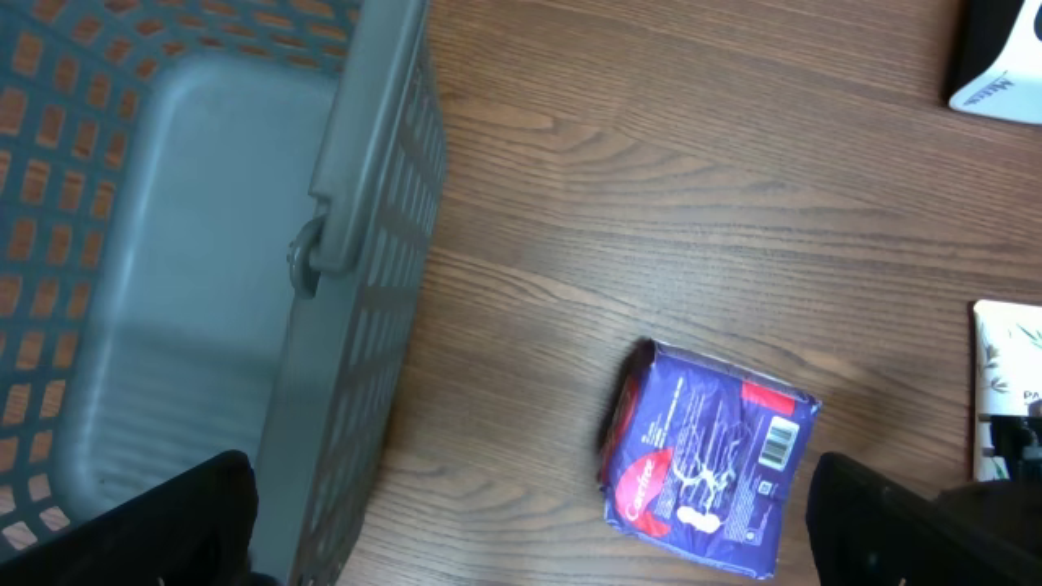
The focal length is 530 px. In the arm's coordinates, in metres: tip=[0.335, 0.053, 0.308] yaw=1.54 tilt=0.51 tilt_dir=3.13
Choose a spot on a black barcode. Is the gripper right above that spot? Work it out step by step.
Black barcode: pixel (783, 430)
Spot straight below the gripper: (526, 359)
Error right in the image ≈ 0.171 m
Error up in the image ≈ -0.042 m
Image right, in the arm's axes = (cos(yaw), sin(yaw)) = (cos(1.54), sin(1.54)) = (0.031, 1.000)
Image up, in the arm's axes = (-sin(yaw), cos(yaw)) = (-1.000, 0.031)
Move = error right × image right + error up × image up = 0.171 × (0.031, 1.000) + (-0.042) × (-1.000, 0.031) = (0.047, 0.170) m
New position = tip + move = (0.335, 0.053) + (0.047, 0.170) = (0.382, 0.223) m
Distance to move = √(0.047² + 0.170²) = 0.176 m
Lined up (within 0.02 m)? 0.176 ≥ 0.02, so no
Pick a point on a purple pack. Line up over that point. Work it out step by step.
Purple pack: pixel (710, 425)
Spot straight below the gripper: (526, 359)
Error right in the image ≈ 0.122 m
Error up in the image ≈ -0.038 m
Image right, in the arm's axes = (cos(yaw), sin(yaw)) = (cos(1.54), sin(1.54)) = (0.031, 1.000)
Image up, in the arm's axes = (-sin(yaw), cos(yaw)) = (-1.000, 0.031)
Move = error right × image right + error up × image up = 0.122 × (0.031, 1.000) + (-0.038) × (-1.000, 0.031) = (0.042, 0.121) m
New position = tip + move = (0.335, 0.053) + (0.042, 0.121) = (0.377, 0.174) m
Distance to move = √(0.042² + 0.121²) = 0.128 m
Already lined up (within 0.02 m)? 0.128 ≥ 0.02, so no
